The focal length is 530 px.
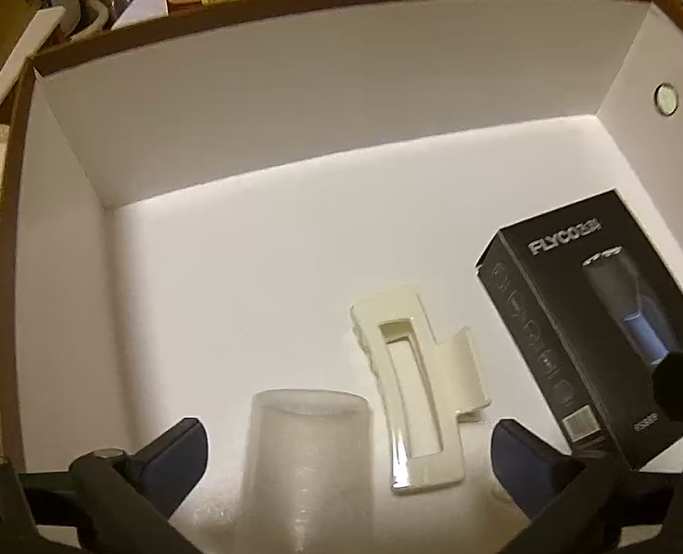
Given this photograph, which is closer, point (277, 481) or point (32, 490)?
point (32, 490)

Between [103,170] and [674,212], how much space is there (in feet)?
1.111

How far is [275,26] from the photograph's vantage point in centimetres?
21.3

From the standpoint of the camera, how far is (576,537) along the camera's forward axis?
0.066 meters

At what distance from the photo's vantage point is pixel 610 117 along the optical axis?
32.2 centimetres

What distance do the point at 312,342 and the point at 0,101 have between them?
3.040 ft

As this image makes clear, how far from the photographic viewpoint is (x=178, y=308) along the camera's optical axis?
258 mm

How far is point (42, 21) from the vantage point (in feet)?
3.077

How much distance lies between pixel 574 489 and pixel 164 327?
0.704 feet

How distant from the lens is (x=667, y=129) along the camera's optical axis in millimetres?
273

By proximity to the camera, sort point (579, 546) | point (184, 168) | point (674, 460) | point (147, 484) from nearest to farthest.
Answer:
point (579, 546) < point (147, 484) < point (674, 460) < point (184, 168)

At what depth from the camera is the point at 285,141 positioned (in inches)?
11.09

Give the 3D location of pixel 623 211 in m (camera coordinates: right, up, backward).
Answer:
(0.145, 0.035, -0.243)

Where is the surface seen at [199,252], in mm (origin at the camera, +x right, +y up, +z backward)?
(-75, 13, -273)

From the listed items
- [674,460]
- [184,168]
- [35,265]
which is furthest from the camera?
[184,168]

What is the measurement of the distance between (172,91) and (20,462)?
0.576 feet

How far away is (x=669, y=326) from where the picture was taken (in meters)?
0.212

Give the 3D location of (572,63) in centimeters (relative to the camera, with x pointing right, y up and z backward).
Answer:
(14.1, 13.3, -28.3)

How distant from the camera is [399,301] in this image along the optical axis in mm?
234

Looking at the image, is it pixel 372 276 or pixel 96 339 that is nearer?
pixel 96 339

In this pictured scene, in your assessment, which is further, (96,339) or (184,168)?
(184,168)

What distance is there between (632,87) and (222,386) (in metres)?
0.306

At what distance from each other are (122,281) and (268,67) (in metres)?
0.133
